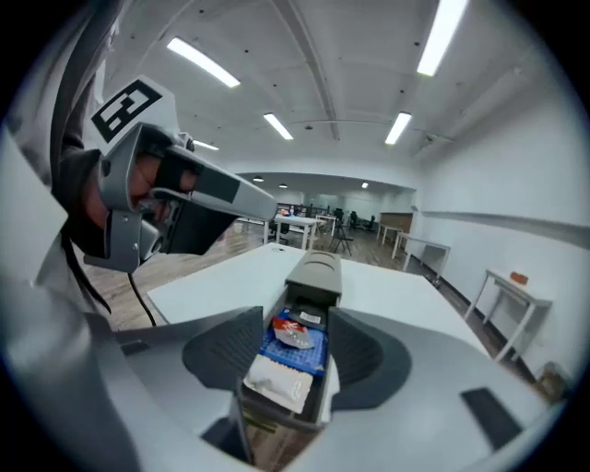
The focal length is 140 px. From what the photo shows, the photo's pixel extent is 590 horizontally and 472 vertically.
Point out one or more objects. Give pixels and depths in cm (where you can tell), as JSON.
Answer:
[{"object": "dark packet", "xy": [309, 315], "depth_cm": 23.0}, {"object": "red packet", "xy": [293, 335], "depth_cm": 18.1}, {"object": "blue packet", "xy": [289, 357], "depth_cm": 14.8}, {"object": "white packet", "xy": [269, 383]}]

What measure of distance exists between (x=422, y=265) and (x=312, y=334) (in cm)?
418.0

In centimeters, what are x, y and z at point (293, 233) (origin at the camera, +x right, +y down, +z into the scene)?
(-9.3, -18.5, 451.1)

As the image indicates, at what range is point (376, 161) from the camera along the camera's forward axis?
3550 mm

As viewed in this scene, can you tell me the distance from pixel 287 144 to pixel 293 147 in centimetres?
28.5

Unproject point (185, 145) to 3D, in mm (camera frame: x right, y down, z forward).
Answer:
(-107, -91, 99)

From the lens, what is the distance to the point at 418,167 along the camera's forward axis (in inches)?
122.69

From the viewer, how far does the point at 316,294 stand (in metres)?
0.27

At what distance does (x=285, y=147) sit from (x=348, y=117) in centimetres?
234.8

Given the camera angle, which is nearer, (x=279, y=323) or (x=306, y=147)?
(x=279, y=323)

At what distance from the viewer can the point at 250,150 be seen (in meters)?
4.70

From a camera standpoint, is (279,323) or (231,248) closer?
(279,323)

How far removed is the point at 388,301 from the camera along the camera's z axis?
0.33m

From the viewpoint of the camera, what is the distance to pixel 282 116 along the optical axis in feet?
10.33

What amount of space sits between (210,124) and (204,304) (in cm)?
583.0

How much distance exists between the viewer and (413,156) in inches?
117.00

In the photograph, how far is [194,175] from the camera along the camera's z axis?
0.08m

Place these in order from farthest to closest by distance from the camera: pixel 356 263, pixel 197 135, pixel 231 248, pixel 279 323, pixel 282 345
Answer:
pixel 197 135 → pixel 231 248 → pixel 356 263 → pixel 279 323 → pixel 282 345
